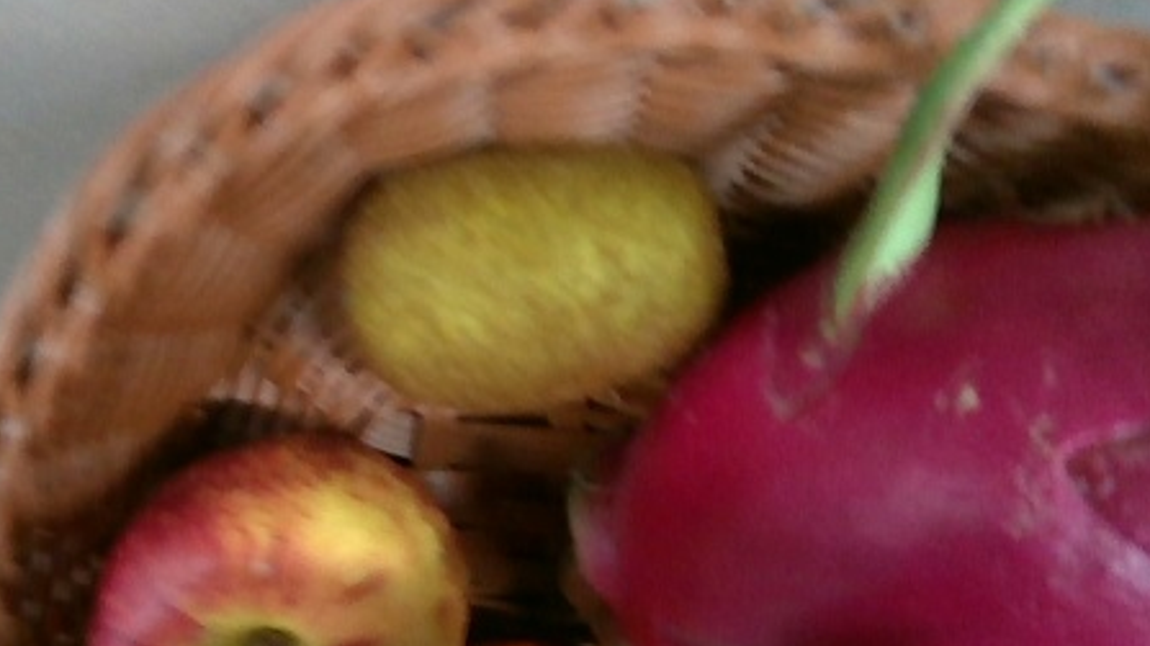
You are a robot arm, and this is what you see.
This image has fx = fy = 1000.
To fit around the yellow knobbly fruit @ (518, 281), the fingers should spread 4.2 centimeters.
The distance from the camera to the brown woven basket @ (163, 328) comes out to 17.9 centimeters.
